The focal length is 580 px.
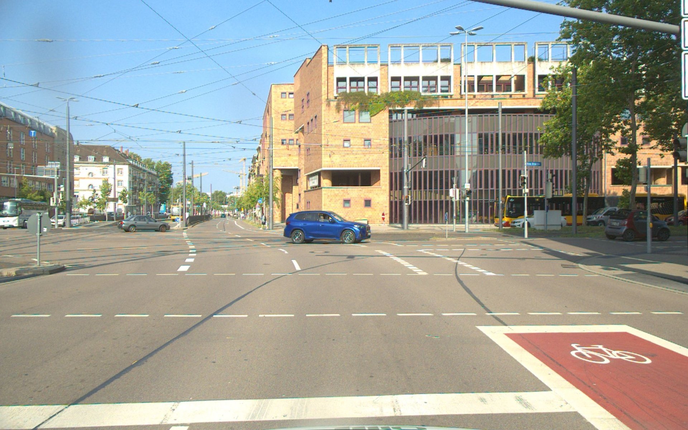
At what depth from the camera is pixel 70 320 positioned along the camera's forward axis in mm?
8038

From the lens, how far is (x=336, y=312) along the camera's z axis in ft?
29.6

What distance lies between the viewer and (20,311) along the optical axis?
28.3 feet

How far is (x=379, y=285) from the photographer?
40.7ft

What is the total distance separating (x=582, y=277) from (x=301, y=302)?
8.37 m

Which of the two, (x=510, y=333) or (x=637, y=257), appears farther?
(x=637, y=257)

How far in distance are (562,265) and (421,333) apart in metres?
12.4

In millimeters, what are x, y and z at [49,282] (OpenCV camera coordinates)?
(-6508, 1473, 12566)

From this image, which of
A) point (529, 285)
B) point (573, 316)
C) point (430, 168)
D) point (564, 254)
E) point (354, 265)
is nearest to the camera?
point (573, 316)

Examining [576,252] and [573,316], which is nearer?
[573,316]

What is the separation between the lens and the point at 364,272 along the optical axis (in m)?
15.3

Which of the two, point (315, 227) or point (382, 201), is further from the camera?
point (382, 201)

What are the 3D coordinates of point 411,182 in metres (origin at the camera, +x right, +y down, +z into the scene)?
(7.05, -3.20, 65.92)

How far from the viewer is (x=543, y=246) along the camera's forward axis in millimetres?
25940

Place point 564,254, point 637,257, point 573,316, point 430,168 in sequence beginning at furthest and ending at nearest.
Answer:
point 430,168 > point 564,254 > point 637,257 > point 573,316

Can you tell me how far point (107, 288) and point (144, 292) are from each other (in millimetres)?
1125

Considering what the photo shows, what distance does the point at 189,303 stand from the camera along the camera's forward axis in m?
9.62

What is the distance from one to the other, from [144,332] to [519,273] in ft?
35.5

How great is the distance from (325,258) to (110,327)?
1206cm

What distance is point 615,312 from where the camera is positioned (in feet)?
30.4

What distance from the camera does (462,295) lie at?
36.0 feet

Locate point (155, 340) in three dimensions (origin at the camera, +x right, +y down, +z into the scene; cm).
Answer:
(-232, 147, 689)

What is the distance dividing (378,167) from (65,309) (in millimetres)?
59012
